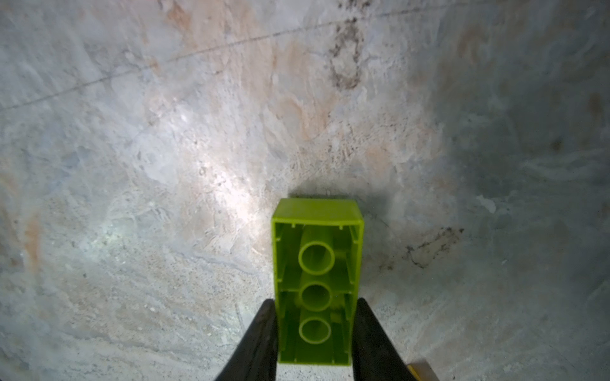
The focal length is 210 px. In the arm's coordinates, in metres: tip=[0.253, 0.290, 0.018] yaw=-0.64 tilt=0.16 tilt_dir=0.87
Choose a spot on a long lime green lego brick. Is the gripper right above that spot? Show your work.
Long lime green lego brick: at (316, 264)
Spot straight below the gripper: (312, 310)
Gap right in the picture: about 0.002 m
Gap up in the picture: about 0.026 m
Picture right, in the arm's axes = (cos(yaw), sin(yaw)) = (cos(-0.64), sin(-0.64)) = (0.802, -0.597)
Picture up, in the arm's axes = (-sin(yaw), cos(yaw)) = (0.597, 0.802)
Move = gap right * picture right + gap up * picture up = 0.002 * (0.802, -0.597) + 0.026 * (0.597, 0.802) = (0.017, 0.020) m
Target = tip + move = (0.253, 0.290) + (0.017, 0.020) = (0.270, 0.310) m
Length of the move = sqrt(0.017^2 + 0.020^2) = 0.026 m
Lined up (within 0.02 m)? 0.026 >= 0.02, so no
